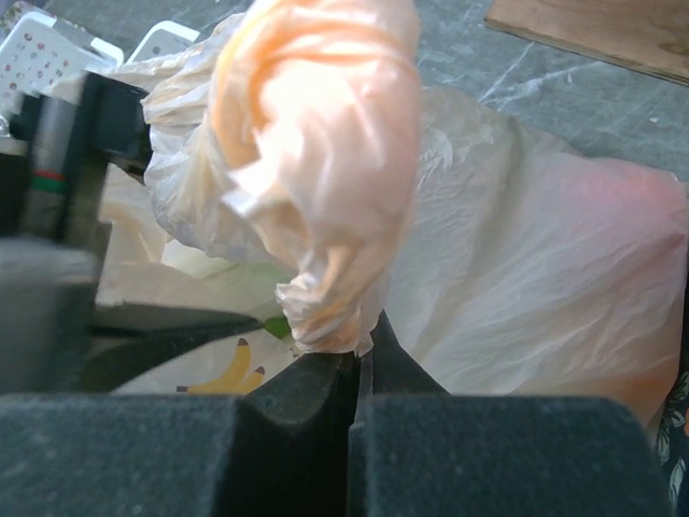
1. Check which of the spot at <76, 267> and the spot at <24, 121> is farther from the camera.
The spot at <24, 121> is the more distant one.
2. For this image, is the spot at <368, 115> less than 5 cm away from the camera? Return a boolean.
false
3. Which of the spot at <336, 200> and the spot at <672, 53> is the camera farther from?
The spot at <672, 53> is farther.
4. How far away from the viewer does the spot at <464, 250> sit (cm)?
Around 29.8 cm.
5. How much distance separates the camera from the spot at <477, 68> (cm)?
Close to 42.2 cm.
6. Can you measure the spot at <464, 250> to the spot at <477, 68> (cm)?
Approximately 21.6 cm.
7. Calculate the distance from the spot at <24, 121> to the spot at <336, 200>. (Unit: cm)
My estimate is 12.4 cm.
